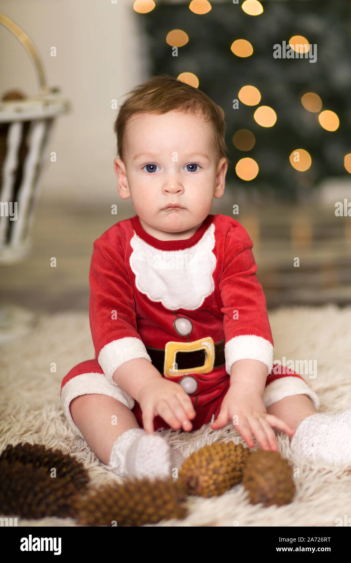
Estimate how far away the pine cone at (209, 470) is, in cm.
67.7
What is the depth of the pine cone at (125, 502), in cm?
61.4
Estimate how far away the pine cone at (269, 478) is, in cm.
64.7
